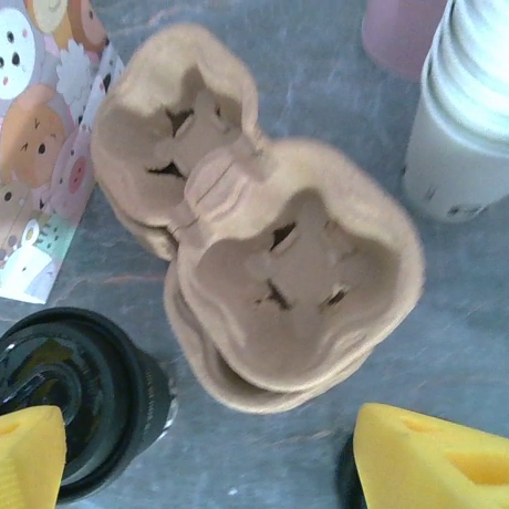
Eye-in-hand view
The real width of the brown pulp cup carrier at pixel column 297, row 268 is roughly 11.4 cm.
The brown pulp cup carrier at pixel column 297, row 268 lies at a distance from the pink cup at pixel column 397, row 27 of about 20.3 cm.
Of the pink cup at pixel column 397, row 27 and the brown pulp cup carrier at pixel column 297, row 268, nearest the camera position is the brown pulp cup carrier.
